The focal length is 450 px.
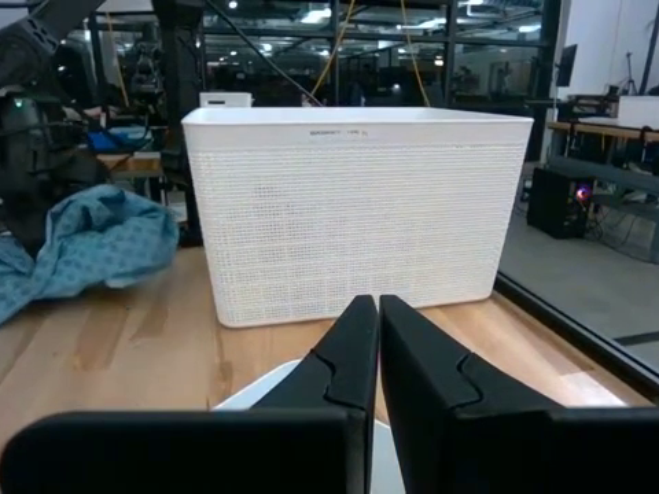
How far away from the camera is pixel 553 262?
3055mm

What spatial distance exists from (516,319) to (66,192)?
1.869 ft

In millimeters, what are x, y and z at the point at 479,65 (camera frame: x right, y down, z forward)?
(1596, -1929, 4687)

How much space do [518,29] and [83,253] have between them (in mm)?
5186

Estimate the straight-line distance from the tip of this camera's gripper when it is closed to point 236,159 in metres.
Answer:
0.333

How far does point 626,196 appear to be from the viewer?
3.410m

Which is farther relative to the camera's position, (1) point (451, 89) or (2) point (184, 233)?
(1) point (451, 89)

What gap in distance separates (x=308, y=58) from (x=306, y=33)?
0.229 meters

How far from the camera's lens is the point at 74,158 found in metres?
0.552

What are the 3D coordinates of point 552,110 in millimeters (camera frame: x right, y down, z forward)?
(1914, -1172, 3765)

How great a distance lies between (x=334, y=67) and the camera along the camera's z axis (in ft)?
14.652

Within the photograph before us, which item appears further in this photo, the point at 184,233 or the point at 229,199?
the point at 184,233

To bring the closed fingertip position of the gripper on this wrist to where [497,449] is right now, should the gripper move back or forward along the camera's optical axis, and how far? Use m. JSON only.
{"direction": "back", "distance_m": 0.061}

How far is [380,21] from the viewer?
447.8 centimetres

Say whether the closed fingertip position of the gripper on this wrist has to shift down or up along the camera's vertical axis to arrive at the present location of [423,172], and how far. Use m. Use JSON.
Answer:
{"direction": "up", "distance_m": 0.095}

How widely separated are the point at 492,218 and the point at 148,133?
1629 mm

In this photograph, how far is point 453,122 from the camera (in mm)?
442

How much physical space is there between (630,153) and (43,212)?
3897 mm

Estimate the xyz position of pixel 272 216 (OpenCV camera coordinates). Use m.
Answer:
(-0.055, -0.030, 0.441)

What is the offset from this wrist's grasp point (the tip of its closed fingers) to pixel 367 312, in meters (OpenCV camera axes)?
(-0.006, -0.004, -0.010)

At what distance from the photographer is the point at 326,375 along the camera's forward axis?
68mm

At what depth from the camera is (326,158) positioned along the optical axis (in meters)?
0.428

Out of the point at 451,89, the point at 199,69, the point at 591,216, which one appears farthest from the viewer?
the point at 451,89

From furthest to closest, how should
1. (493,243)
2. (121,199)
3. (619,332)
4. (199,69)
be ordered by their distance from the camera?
(619,332), (199,69), (121,199), (493,243)

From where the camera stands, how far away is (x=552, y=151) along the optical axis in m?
3.656

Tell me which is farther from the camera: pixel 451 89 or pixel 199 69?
pixel 451 89

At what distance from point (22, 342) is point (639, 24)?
4.557 meters
